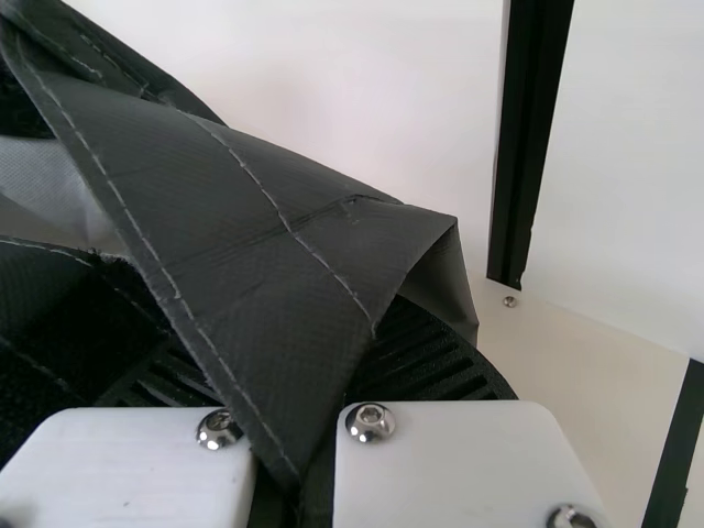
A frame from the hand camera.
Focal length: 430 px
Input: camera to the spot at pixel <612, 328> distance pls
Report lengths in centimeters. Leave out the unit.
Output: 41.3
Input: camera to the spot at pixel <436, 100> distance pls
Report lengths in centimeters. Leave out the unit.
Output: 36.7
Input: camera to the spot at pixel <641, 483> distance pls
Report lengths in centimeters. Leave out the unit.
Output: 32.5
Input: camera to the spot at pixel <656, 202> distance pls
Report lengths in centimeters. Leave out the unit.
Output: 31.1
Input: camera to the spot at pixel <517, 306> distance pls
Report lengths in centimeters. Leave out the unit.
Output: 44.9
